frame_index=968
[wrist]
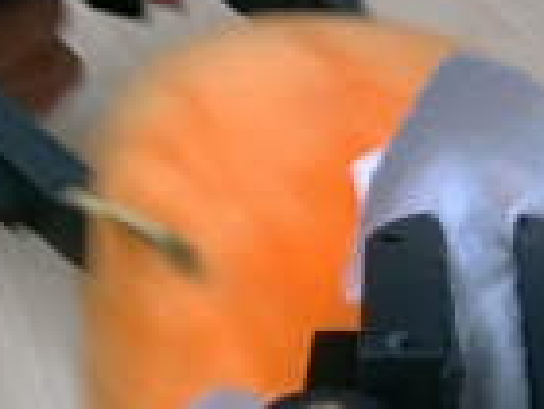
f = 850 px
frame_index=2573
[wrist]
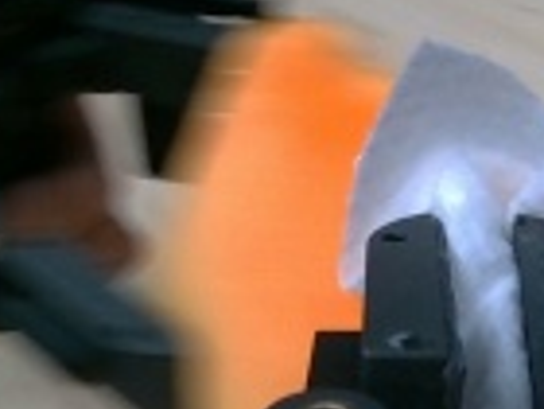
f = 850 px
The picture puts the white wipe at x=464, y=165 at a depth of 12.2 centimetres.
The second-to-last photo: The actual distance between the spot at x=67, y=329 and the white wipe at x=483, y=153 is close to 18.2 centimetres.
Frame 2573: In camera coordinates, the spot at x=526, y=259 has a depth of 9.1 centimetres.
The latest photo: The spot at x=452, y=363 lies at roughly 7.4 centimetres from the camera.
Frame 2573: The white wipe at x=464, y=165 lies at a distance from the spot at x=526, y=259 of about 3.3 centimetres.
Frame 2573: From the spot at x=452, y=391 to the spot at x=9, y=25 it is 15.9 centimetres.
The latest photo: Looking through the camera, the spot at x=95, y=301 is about 13.4 centimetres away.
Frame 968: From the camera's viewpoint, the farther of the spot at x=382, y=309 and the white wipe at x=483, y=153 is the white wipe at x=483, y=153.
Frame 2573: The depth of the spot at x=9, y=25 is 20.3 centimetres.
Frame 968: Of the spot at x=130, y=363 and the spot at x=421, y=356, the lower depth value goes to the spot at x=421, y=356.
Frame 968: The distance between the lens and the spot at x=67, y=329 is 26.9 centimetres.
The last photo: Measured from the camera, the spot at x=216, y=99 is 20.3 centimetres away.
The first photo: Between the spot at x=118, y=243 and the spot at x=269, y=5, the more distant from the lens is the spot at x=269, y=5.
